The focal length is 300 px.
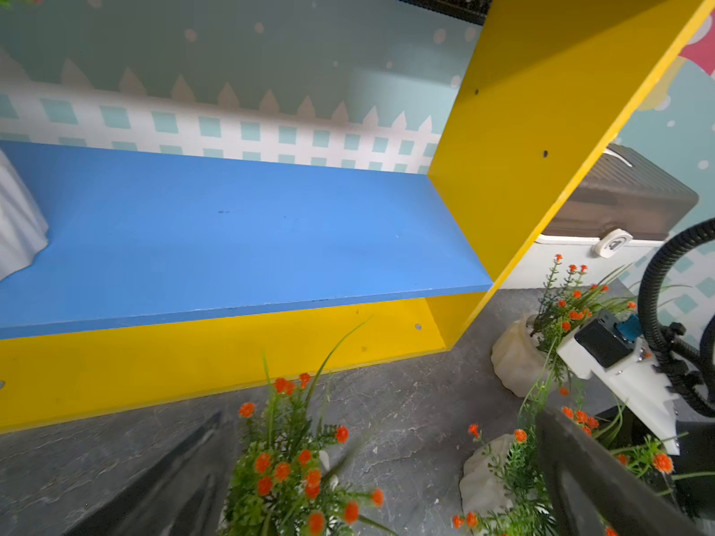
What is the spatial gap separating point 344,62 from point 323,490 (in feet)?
1.74

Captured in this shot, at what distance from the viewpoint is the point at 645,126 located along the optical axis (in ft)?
1.97

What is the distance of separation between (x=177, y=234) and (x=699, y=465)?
427 mm

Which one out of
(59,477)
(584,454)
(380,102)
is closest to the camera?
(584,454)

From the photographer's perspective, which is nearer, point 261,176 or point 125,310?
point 125,310

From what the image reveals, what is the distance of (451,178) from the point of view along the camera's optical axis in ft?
1.25

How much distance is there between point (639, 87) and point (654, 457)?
24.1 cm

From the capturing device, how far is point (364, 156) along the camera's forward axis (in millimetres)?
611

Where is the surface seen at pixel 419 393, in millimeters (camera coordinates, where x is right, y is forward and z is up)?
(80, 373, -146)

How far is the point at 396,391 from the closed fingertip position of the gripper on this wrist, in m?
0.29

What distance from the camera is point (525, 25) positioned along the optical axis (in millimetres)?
263

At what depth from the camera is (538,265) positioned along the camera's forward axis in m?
0.47

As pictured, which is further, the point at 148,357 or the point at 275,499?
the point at 148,357

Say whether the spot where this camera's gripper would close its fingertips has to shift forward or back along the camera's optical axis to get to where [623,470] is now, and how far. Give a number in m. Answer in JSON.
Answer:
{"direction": "back", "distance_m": 0.036}

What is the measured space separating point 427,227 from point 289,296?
0.19 m

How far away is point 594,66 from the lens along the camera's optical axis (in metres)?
0.21

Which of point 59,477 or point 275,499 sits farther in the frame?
point 59,477

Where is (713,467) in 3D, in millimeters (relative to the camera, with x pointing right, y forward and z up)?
(238, 182, -125)

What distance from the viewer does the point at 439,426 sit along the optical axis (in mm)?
352

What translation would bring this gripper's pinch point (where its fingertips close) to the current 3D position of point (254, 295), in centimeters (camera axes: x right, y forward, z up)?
(-9.0, 15.4, 2.7)

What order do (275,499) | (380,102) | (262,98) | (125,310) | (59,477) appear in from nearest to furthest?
(275,499) < (125,310) < (59,477) < (262,98) < (380,102)

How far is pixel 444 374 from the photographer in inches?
15.65

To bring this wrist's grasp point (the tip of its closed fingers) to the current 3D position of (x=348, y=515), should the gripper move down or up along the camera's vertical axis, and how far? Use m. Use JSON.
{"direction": "down", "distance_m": 0.074}

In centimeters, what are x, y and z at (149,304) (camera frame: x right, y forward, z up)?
(-14.7, 23.0, -2.4)

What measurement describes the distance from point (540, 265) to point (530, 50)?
1.019ft

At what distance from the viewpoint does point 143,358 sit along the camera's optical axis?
13.15 inches

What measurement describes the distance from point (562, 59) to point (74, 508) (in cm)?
51.9
